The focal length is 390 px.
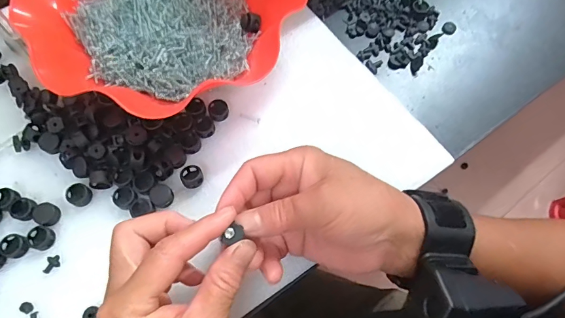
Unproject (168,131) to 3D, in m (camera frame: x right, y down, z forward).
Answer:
(-0.093, -0.022, 0.315)

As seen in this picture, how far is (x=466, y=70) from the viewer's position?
0.363m

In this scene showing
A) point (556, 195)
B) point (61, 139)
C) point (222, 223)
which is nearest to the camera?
point (222, 223)

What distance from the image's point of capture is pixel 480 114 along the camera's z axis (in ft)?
1.125

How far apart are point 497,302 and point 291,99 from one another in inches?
8.39

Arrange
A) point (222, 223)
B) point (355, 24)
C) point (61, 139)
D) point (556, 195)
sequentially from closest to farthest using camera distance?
point (222, 223) → point (61, 139) → point (355, 24) → point (556, 195)

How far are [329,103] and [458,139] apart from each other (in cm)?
11.5

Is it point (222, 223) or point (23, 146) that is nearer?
point (222, 223)

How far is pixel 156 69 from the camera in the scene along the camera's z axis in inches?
12.83

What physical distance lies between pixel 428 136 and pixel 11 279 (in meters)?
0.341

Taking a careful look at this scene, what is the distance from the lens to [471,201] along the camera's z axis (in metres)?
1.150

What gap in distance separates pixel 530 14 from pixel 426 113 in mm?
162

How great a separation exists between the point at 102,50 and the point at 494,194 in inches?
45.28

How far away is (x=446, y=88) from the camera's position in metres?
0.357

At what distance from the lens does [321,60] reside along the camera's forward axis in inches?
14.11

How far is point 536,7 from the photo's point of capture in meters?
0.388

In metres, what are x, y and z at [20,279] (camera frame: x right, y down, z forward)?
(-0.193, 0.088, 0.285)

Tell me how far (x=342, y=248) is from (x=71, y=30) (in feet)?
0.956

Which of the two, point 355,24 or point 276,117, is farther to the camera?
point 355,24

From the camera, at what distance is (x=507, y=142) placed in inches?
46.23

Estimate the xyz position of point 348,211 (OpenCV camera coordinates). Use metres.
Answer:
(0.039, 0.030, 0.225)

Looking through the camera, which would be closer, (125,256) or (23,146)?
(125,256)

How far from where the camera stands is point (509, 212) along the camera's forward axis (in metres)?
1.147
